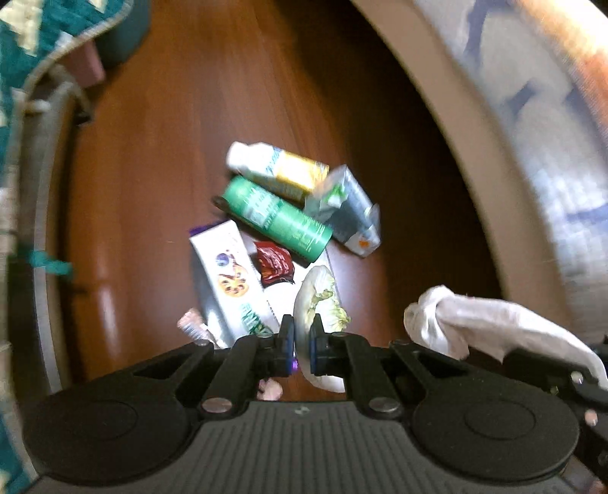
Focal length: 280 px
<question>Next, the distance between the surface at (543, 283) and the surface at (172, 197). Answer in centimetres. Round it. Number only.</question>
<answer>44</answer>
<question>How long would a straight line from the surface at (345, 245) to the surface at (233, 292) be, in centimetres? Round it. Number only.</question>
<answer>17</answer>
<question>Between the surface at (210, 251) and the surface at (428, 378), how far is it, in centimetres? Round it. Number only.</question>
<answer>26</answer>
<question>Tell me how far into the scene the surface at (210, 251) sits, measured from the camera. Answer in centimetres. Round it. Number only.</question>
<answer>29</answer>
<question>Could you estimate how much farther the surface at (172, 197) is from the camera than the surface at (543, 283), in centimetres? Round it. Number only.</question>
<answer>17</answer>
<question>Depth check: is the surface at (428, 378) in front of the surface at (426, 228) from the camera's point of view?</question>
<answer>Yes.</answer>
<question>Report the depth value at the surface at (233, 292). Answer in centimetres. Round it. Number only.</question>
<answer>28</answer>
